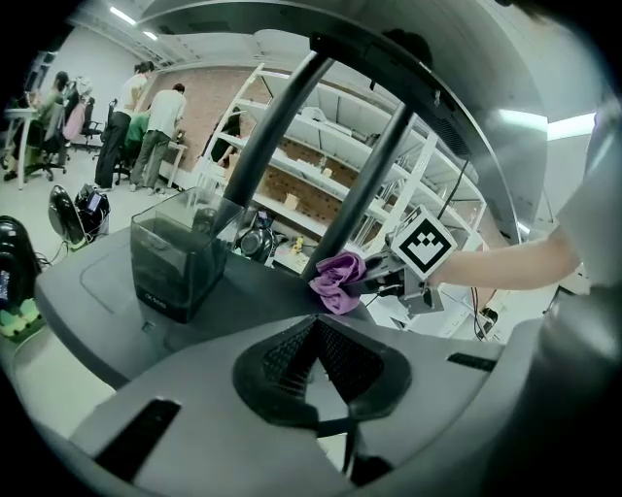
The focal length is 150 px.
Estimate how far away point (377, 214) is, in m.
1.256
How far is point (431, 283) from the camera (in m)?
0.191
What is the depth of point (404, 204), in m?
1.178
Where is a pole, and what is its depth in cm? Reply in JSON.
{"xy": [358, 195], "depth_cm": 26.4}
